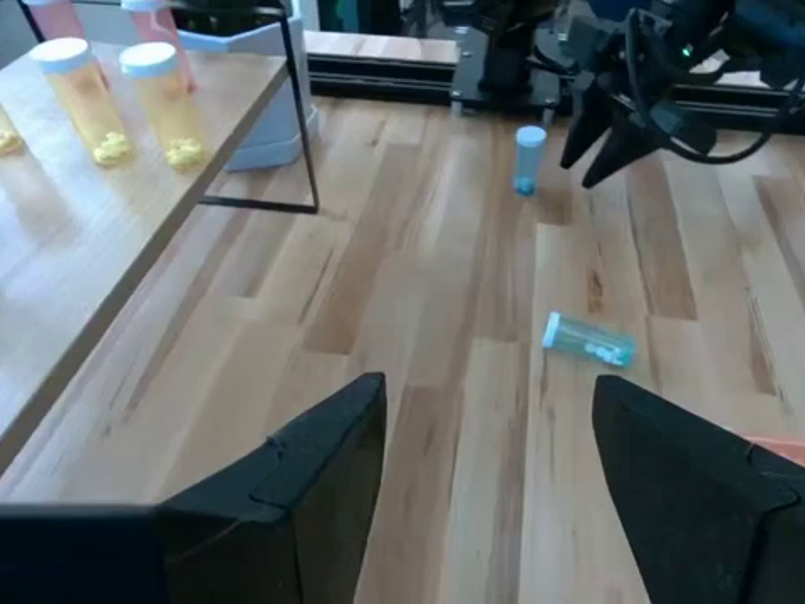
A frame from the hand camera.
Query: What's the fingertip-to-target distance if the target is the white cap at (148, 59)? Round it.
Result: From the fingertips, the distance to the white cap at (148, 59) comes to 27 centimetres.
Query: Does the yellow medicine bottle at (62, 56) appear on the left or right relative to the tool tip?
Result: In this image, the yellow medicine bottle at (62, 56) sits on the gripper's left.
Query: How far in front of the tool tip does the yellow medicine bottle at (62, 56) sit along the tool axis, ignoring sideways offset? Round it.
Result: Along the gripper's pointing direction, the yellow medicine bottle at (62, 56) lies ahead of the fingertips by 20 centimetres.
